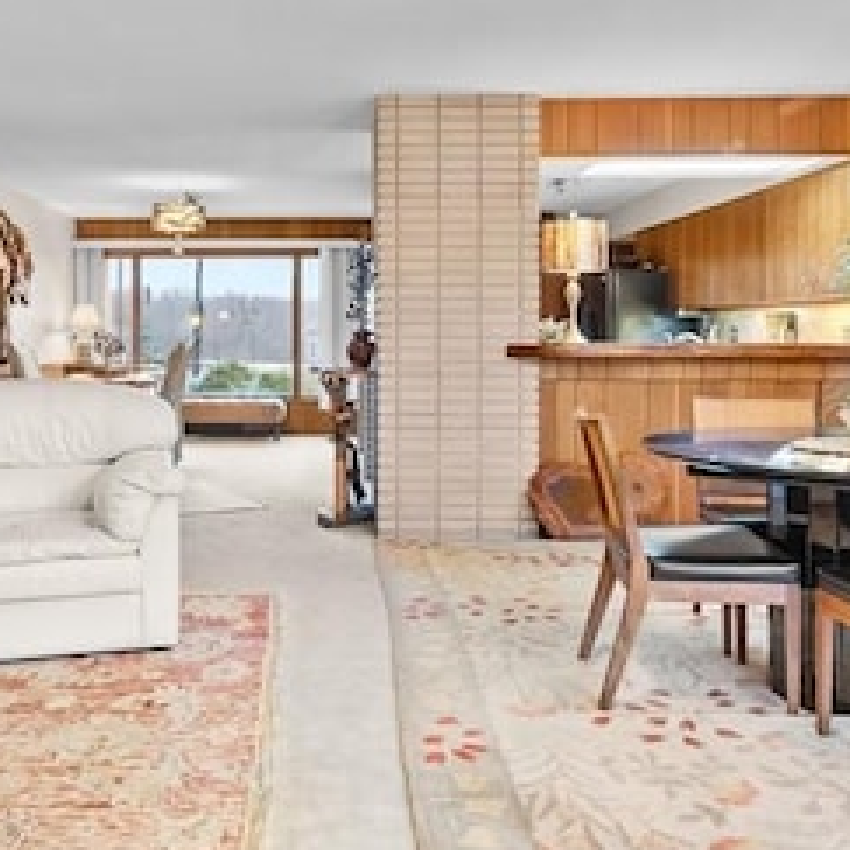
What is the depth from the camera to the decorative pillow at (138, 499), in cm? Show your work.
Edges: (137, 450), (137, 543)
Actual span across the line of sight ≈ 30.4 cm
Span in the image = 543 - 450 = 93 px
Focal length ≈ 1030 px
Depth = focal length * actual span / span in the image = 1030 * 30.4 / 93 = 336.7 cm
